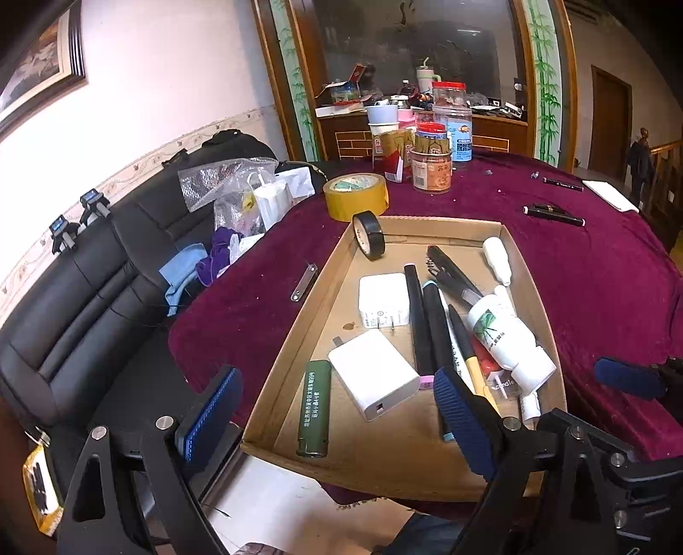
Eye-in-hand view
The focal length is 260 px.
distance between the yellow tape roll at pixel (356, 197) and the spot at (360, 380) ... 0.306 meters.
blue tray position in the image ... Not in this picture.
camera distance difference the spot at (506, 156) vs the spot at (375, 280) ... 0.318 meters.
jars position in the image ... (431, 164)
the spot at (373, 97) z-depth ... 1.228 meters.
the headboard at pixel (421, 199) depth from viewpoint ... Not in view.
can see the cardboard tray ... True.
